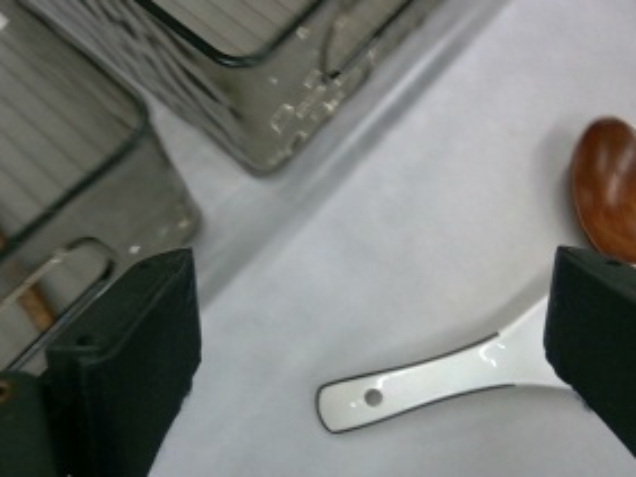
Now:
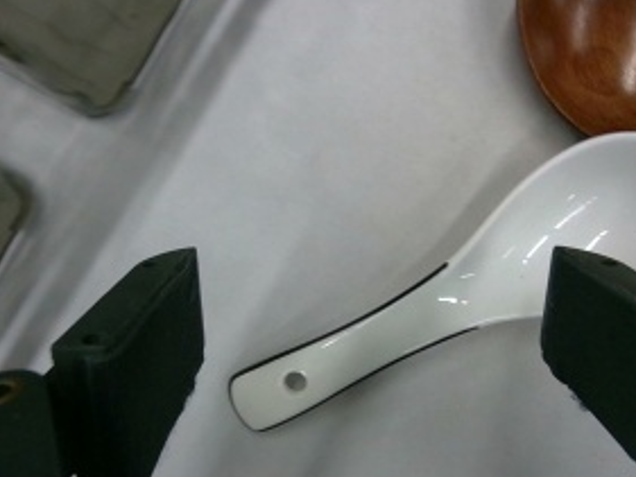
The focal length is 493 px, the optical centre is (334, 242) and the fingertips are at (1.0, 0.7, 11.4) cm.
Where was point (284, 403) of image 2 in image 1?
[360, 412]
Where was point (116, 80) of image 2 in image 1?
[276, 154]
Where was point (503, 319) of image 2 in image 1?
[535, 383]
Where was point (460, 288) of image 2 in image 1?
[504, 354]
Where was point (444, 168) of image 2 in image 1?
[502, 266]
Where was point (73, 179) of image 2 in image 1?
[231, 216]
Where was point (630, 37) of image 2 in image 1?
out of view
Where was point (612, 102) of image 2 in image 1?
[630, 245]
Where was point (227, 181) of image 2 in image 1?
[343, 242]
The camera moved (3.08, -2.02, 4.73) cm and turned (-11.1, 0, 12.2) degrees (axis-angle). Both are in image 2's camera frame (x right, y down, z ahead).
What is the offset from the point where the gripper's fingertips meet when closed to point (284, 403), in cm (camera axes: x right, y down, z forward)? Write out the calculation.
Same point in image 1: (360, 412)
Lens distortion: small
Without the rotation = (360, 412) rotated by (11.1, 0, -12.2) degrees = (383, 303)
Disparity in y = 303 - 403 = -100 px
Pixels from centre = 303 - 242 = 61 px
Depth = (focal length * move down - pixels from centre * move ahead) / disparity = (493 * (-2.02) - 61 * 4.73) / (-100) = (-995.86 - 288.53) / (-100) = -1284.39 / (-100) = 12.8 cm
Right of the camera = (x - centre x) * depth / focal length = (284 - 334) * 12.8 / 493 = -1.3 cm
Down from the camera = (y - centre y) * depth / focal length = (403 - 242) * 12.8 / 493 = 4.2 cm
From the fingertips = (right, down, depth) - fingertips = (-1.3, 4.2, 12.8) - (1.0, 0.7, 11.4) = (-2.3, 3.5, 1.4) cm
Between the fingers? no
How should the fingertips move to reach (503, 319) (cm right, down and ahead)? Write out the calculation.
Same point in image 1: (535, 383)
Lens distortion: small
Without the rotation = (535, 383) rotated by (11.1, 0, -12.2) degrees = (544, 241)
Disparity in y = 241 - 319 = -78 px
Pixels from centre = 241 - 242 = -1 px
Depth = (focal length * move down - pixels from centre * move ahead) / disparity = (493 * (-2.02) - (-1) * 4.73) / (-78) = (-995.86 - (-4.73)) / (-78) = -991.13 / (-78) = 12.7 cm
Right of the camera = (x - centre x) * depth / focal length = (503 - 334) * 12.7 / 493 = 4.4 cm
Down from the camera = (y - centre y) * depth / focal length = (319 - 242) * 12.7 / 493 = 2.0 cm
From the fingertips = (right, down, depth) - fingertips = (4.4, 2.0, 12.7) - (1.0, 0.7, 11.4) = (3.4, 1.3, 1.3) cm
Between the fingers? maybe
